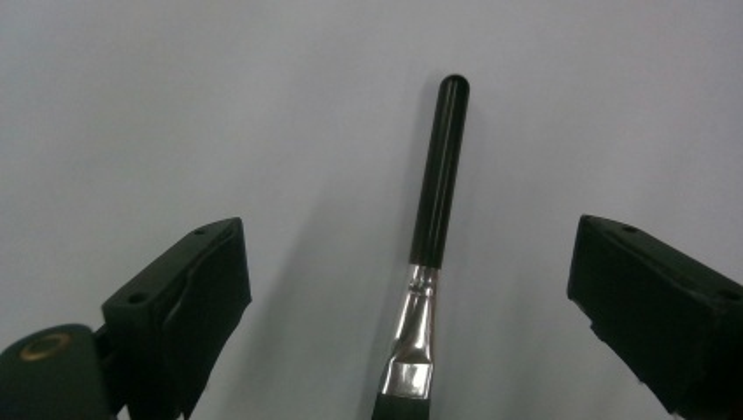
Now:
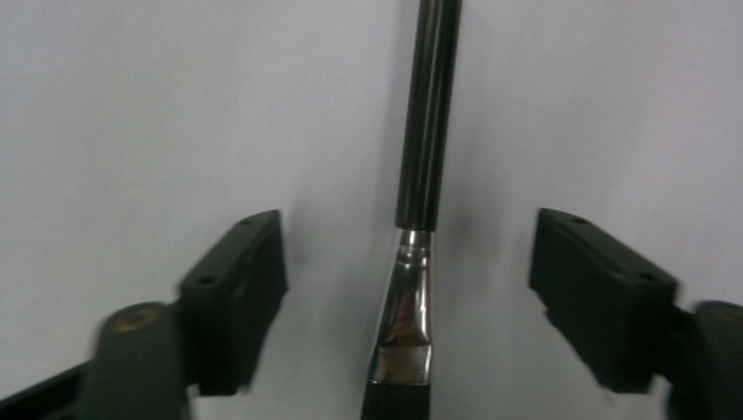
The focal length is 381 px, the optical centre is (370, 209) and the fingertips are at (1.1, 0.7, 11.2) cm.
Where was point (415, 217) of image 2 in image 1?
[426, 256]
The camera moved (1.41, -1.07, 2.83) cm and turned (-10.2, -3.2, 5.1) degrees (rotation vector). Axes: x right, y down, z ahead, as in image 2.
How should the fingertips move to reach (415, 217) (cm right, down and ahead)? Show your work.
Same point in image 1: (426, 256)
Lens distortion: small
Corrected for the turn = (426, 256) rotated by (10.2, 3.2, -5.1) degrees = (449, 182)
Shift in y = 182 − 217 = -35 px
Pixels from centre = 182 − 209 = -27 px
Depth = (focal length × move down − pixels from centre × move ahead) / shift = (381 × (-1.07) − (-27) × 2.83) / (-35) = (-407.67 − (-76.41)) / (-35) = -331.26 / (-35) = 9.5 cm
Right of the camera = (x − centre x) × depth / focal length = (415 − 370) × 9.5 / 381 = 1.1 cm
Down from the camera = (y − centre y) × depth / focal length = (217 − 209) × 9.5 / 381 = 0.2 cm
Offset = (right, down, depth) − fingertips = (1.1, 0.2, 9.5) − (1.1, 0.7, 11.2) = (0.0, -0.5, -1.7) cm
Between the fingers? maybe
